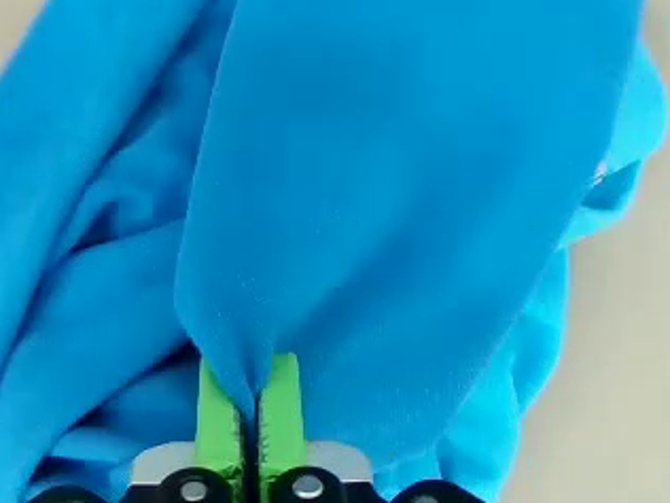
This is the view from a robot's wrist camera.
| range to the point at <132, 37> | 8.6 inches |
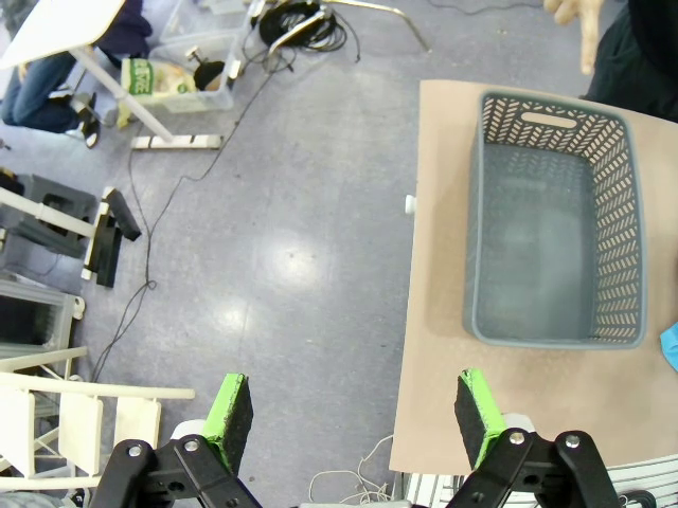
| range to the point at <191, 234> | 60.8 inches |
